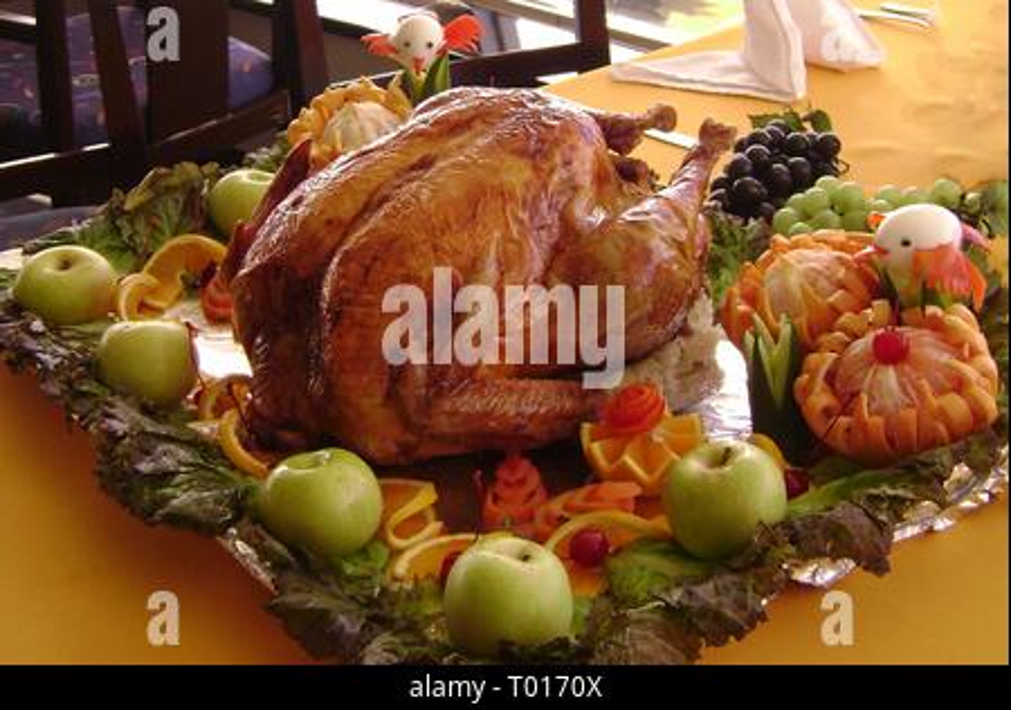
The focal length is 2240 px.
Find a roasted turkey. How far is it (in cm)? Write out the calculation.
Location: (475, 228)
Edges: (250, 358), (731, 142)
Size in the image = sqrt((731 - 250)^2 + (358 - 142)^2) = 527 px
Real size ≈ 34.5 cm
Depth = focal length * real size / size in the image = 2240 * 34.5 / 527 = 146.6 cm
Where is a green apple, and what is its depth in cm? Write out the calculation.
Location: (506, 596)
Edges: (443, 610), (569, 585)
Size in the image = sqrt((569 - 443)^2 + (610 - 585)^2) = 128 px
Real size ≈ 7.2 cm
Depth = focal length * real size / size in the image = 2240 * 7.2 / 128 = 126.0 cm
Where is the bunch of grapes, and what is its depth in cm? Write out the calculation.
Location: (854, 205)
Edges: (773, 216), (962, 192)
Size in the image = sqrt((962 - 773)^2 + (216 - 192)^2) = 191 px
Real size ≈ 14.6 cm
Depth = focal length * real size / size in the image = 2240 * 14.6 / 191 = 171.2 cm
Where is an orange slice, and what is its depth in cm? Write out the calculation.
Location: (641, 450)
Edges: (587, 459), (704, 439)
Size in the image = sqrt((704 - 587)^2 + (459 - 439)^2) = 119 px
Real size ≈ 7.5 cm
Depth = focal length * real size / size in the image = 2240 * 7.5 / 119 = 141.2 cm
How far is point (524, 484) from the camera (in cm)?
142.0
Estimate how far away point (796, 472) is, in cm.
143.2
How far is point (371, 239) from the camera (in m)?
1.43
